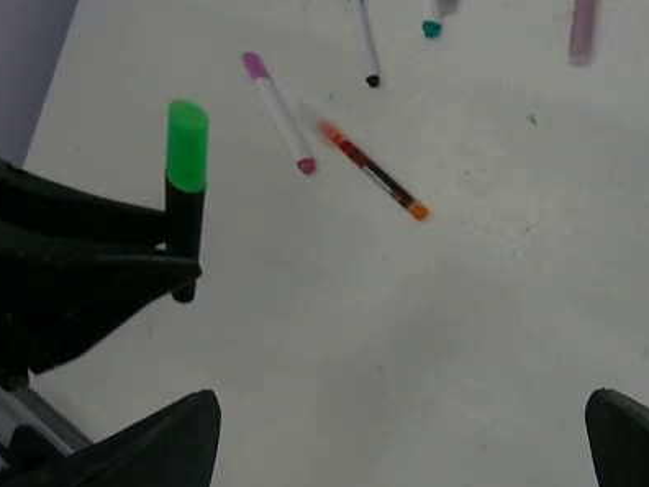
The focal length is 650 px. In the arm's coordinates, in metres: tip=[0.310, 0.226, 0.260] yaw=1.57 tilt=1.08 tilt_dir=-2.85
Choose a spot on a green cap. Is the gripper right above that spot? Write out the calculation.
Green cap: at (189, 123)
Where the gripper would land: (612, 376)
Offset right in the image ≈ -0.136 m
Offset up in the image ≈ 0.107 m
Image right, in the arm's axes = (cos(yaw), sin(yaw)) = (cos(1.57), sin(1.57)) = (0.001, 1.000)
Image up, in the arm's axes = (-sin(yaw), cos(yaw)) = (-1.000, 0.001)
Move = offset right * image right + offset up * image up = -0.136 * (0.001, 1.000) + 0.107 * (-1.000, 0.001) = (-0.107, -0.136) m
Target = tip + move = (0.310, 0.226) + (-0.107, -0.136) = (0.203, 0.090) m
Length of the move = sqrt((-0.107)^2 + (-0.136)^2) = 0.173 m
Lined up (within 0.02 m)? 0.173 >= 0.02, so no
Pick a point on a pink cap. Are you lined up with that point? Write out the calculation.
Pink cap: at (251, 58)
Where the gripper would land: (612, 376)
Offset right in the image ≈ -0.270 m
Offset up in the image ≈ 0.253 m
Image right, in the arm's axes = (cos(yaw), sin(yaw)) = (cos(1.57), sin(1.57)) = (0.001, 1.000)
Image up, in the arm's axes = (-sin(yaw), cos(yaw)) = (-1.000, 0.001)
Move = offset right * image right + offset up * image up = -0.270 * (0.001, 1.000) + 0.253 * (-1.000, 0.001) = (-0.253, -0.270) m
Target = tip + move = (0.310, 0.226) + (-0.253, -0.270) = (0.057, -0.044) m
Length of the move = sqrt((-0.253)^2 + (-0.270)^2) = 0.370 m
Lined up (within 0.02 m)? 0.370 >= 0.02, so no
